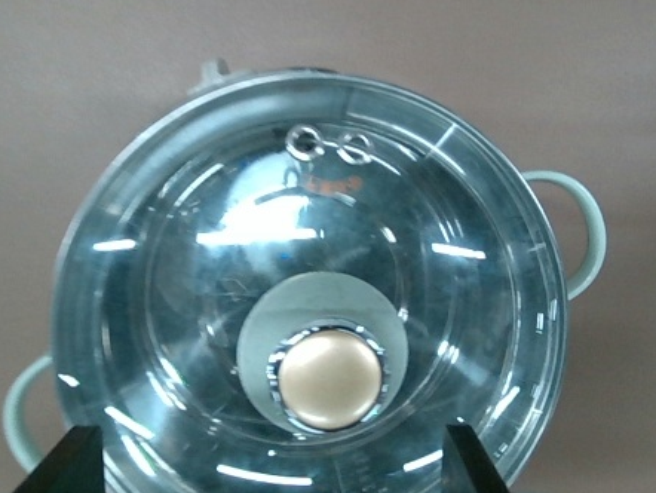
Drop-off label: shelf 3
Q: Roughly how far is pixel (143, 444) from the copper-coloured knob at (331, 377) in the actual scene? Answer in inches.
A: 4.9 inches
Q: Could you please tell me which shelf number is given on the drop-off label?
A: The drop-off label gives shelf 3.
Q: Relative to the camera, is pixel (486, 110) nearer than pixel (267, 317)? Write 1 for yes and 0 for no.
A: 0
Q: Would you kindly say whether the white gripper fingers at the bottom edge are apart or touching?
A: The gripper fingers are apart, but they are black rather than white.
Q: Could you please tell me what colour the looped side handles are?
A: Pale green
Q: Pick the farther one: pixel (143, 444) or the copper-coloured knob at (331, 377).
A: pixel (143, 444)
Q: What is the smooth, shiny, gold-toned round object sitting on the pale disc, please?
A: It is the knob of a clear lid.
